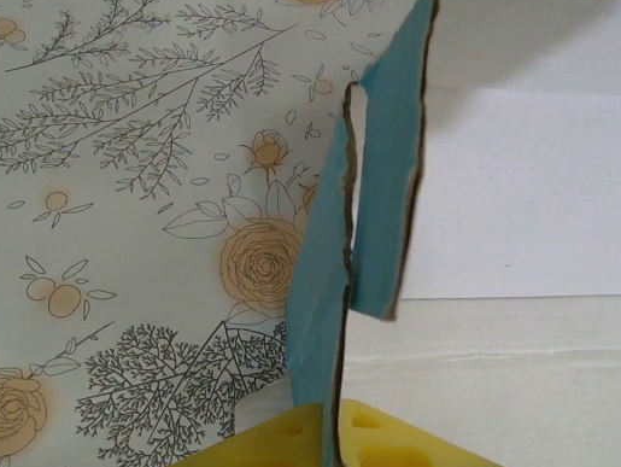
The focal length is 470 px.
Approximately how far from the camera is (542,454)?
180mm

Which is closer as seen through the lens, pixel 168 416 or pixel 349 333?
pixel 168 416

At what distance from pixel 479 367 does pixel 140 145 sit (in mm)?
173

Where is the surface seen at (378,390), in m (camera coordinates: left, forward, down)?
(-0.026, 0.180, 0.061)

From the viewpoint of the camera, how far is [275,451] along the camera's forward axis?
0.232ft

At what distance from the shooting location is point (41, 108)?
206 mm

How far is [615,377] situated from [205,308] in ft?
0.577

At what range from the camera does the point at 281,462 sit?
0.070 metres

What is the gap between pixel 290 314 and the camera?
171 mm

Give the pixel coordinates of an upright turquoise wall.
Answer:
(324,325)

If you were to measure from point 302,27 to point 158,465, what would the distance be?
21.5 centimetres

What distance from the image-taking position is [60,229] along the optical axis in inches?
7.33

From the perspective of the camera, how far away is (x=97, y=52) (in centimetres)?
22.3

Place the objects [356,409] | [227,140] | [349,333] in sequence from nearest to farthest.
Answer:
[356,409], [349,333], [227,140]

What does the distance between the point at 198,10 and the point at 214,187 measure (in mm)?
103

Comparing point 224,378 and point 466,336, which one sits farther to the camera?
point 466,336

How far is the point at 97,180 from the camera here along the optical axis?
197mm

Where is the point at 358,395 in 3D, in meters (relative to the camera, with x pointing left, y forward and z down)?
(-0.019, 0.178, 0.062)
